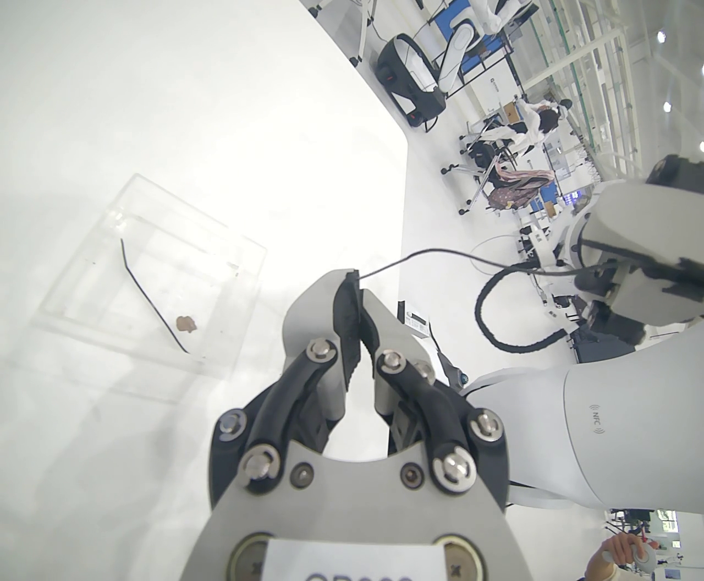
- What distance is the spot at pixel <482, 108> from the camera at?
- By my estimate, the spot at pixel <482, 108> is 4.84 m from the camera.
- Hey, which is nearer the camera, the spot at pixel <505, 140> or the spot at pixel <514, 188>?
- In this photo, of the spot at pixel <505, 140> and the spot at pixel <514, 188>, the one closer to the camera is the spot at pixel <514, 188>.
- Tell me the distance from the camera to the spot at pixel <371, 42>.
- The range from the camera to the spot at pixel <371, 42> is 2.28 m.
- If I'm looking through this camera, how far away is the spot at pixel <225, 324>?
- The camera sees the spot at pixel <225, 324> at a depth of 0.21 m.
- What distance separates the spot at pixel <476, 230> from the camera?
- In this image, the depth of the spot at pixel <476, 230> is roughly 3.01 m.
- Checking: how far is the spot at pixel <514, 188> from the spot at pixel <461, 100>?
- The spot at pixel <514, 188> and the spot at pixel <461, 100> sit about 2.89 m from each other.
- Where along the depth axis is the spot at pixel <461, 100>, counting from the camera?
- The camera sees the spot at pixel <461, 100> at a depth of 4.37 m.
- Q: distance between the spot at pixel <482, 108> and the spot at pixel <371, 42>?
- The straight-line distance between the spot at pixel <482, 108> and the spot at pixel <371, 42> is 3.60 m.
